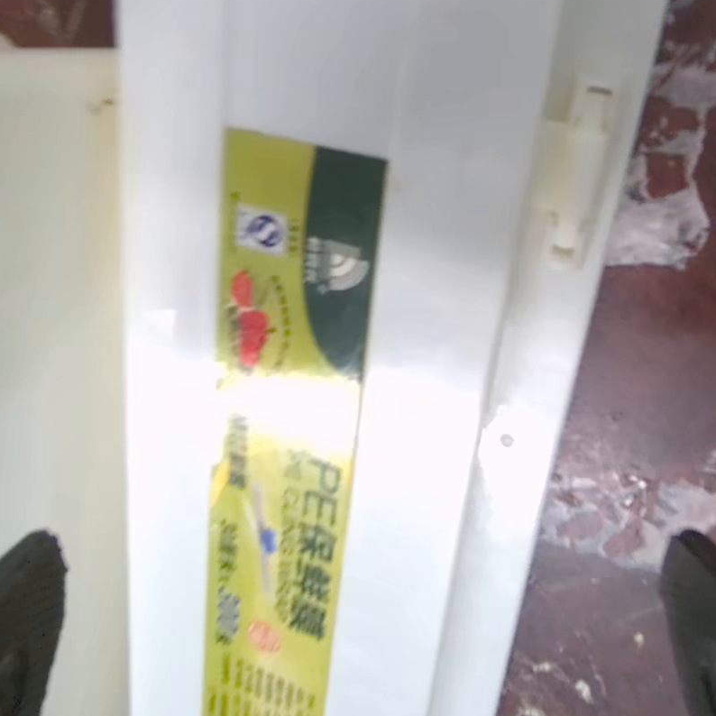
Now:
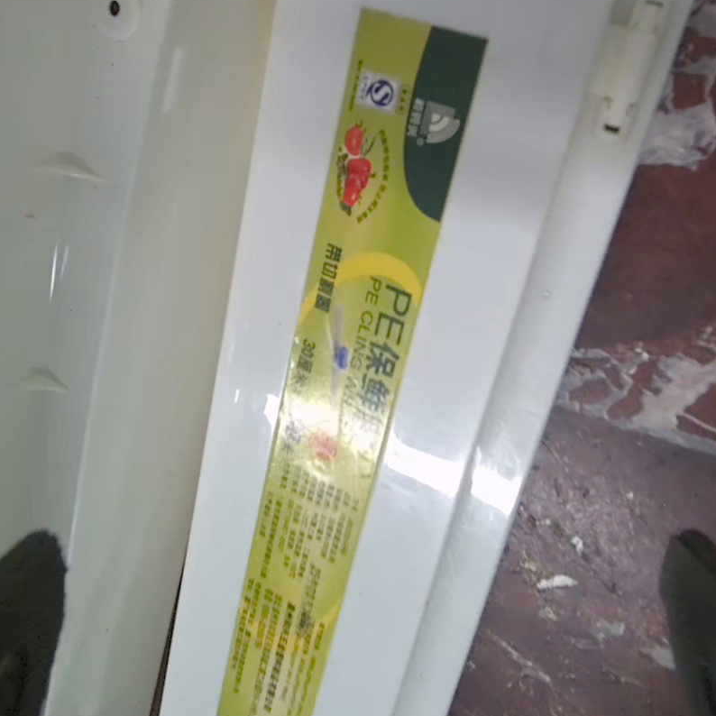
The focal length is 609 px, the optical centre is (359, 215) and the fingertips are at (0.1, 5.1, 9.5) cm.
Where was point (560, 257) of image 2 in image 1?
[518, 397]
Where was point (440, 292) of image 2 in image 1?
[373, 463]
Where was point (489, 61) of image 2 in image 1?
[393, 188]
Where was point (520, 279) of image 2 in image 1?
[469, 437]
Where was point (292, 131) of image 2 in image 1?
[163, 287]
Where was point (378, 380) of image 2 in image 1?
[315, 565]
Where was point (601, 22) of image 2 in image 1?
[532, 123]
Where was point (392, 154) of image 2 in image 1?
[291, 304]
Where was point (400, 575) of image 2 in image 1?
out of view
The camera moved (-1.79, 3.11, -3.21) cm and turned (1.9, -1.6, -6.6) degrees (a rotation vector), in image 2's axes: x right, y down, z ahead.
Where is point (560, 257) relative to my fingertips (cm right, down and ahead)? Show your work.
In image 1: (518, 397)
Lens distortion: small
Corrected for the turn = (518, 397) rotated by (-1.9, 1.6, 6.6) degrees = (515, 439)
Shift in y = 439 − 257 = 182 px
Pixels from centre = 439 − 215 = 224 px
Depth = (focal length × move down − pixels from centre × move ahead) ÷ shift = (609 × 3.11 − 224 × (-3.21)) ÷ 182 = (1893.99 − (-719.04)) ÷ 182 = 2613.03 ÷ 182 = 14.4 cm
Right of the camera = (x − centre x) × depth ÷ focal length = (560 − 359) × 14.4 ÷ 609 = 4.8 cm
Down from the camera = (y − centre y) × depth ÷ focal length = (257 − 215) × 14.4 ÷ 609 = 1.0 cm
From the fingertips = (right, down, depth) − fingertips = (4.8, 1.0, 14.4) − (0.1, 5.1, 9.5) = (4.7, -4.1, 4.9) cm
Is that point where the fingertips would close? no
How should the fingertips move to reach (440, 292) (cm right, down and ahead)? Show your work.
In image 1: (373, 463)
Lens distortion: small
Corrected for the turn = (373, 463) rotated by (-1.9, 1.6, 6.6) degrees = (360, 488)
Shift in y = 488 − 292 = 196 px
Pixels from centre = 488 − 215 = 273 px
Depth = (focal length × move down − pixels from centre × move ahead) ÷ shift = (609 × 3.11 − 273 × (-3.21)) ÷ 196 = (1893.99 − (-876.33)) ÷ 196 = 2770.32 ÷ 196 = 14.1 cm
Right of the camera = (x − centre x) × depth ÷ focal length = (440 − 359) × 14.1 ÷ 609 = 1.9 cm
Down from the camera = (y − centre y) × depth ÷ focal length = (292 − 215) × 14.1 ÷ 609 = 1.8 cm
From the fingertips = (right, down, depth) − fingertips = (1.9, 1.8, 14.1) − (0.1, 5.1, 9.5) = (1.8, -3.3, 4.6) cm
Is that point where the fingertips would close? no
